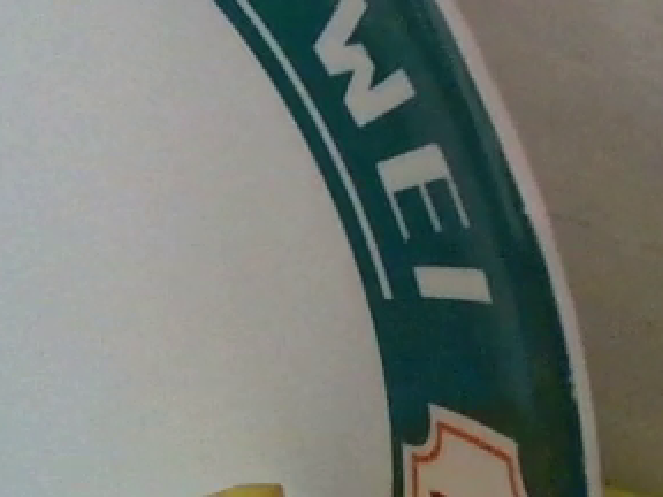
what is distance between the spot at pixel 334,120 and the spot at pixel 88,461
[a] 20 centimeters
[b] 33 centimeters
[c] 12 centimeters
[d] 7 centimeters
d
Please tell me the depth of the spot at pixel 88,461 as seen from the camera.
[a] 3 centimeters
[b] 6 centimeters
[c] 13 centimeters
c
Need depth of the spot at pixel 454,472 from the camera.
[a] 4 centimeters
[b] 8 centimeters
[c] 18 centimeters
b
Is the spot at pixel 238,357 farther from the camera than the spot at pixel 643,343, or is it the other way around?
[a] the spot at pixel 238,357
[b] the spot at pixel 643,343
a
